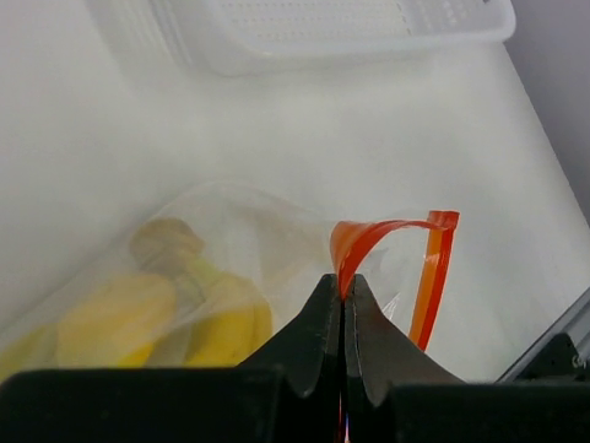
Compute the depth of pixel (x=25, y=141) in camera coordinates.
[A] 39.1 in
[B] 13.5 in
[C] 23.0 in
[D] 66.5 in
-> B
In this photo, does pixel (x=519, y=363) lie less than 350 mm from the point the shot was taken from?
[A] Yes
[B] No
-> B
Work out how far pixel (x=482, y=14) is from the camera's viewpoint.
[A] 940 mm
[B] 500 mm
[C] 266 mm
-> B
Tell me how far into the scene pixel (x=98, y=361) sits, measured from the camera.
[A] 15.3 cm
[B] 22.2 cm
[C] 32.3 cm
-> C
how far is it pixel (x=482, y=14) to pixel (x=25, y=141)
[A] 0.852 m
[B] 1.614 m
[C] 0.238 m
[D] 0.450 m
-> D
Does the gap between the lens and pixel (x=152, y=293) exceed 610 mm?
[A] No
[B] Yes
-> A
